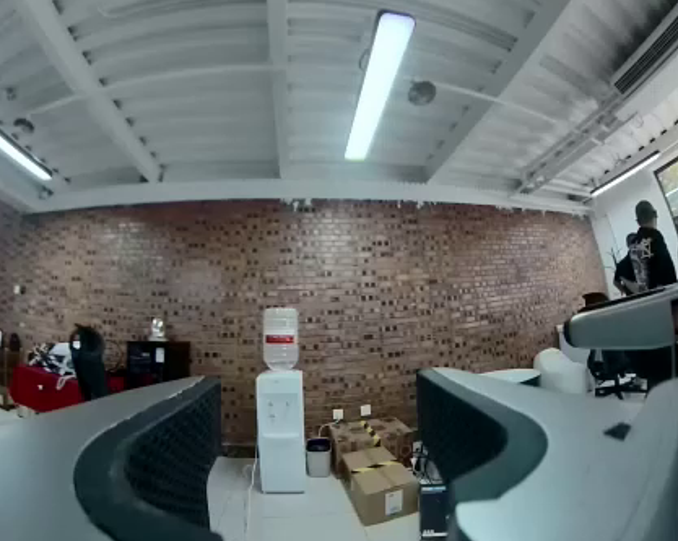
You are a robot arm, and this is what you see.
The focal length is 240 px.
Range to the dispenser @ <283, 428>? 1.5 m
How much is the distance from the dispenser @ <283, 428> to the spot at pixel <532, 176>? 4.1 m
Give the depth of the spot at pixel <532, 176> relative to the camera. 2.8 m
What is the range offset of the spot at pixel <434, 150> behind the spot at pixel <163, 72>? 1.3 m
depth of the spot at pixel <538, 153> 2.5 m
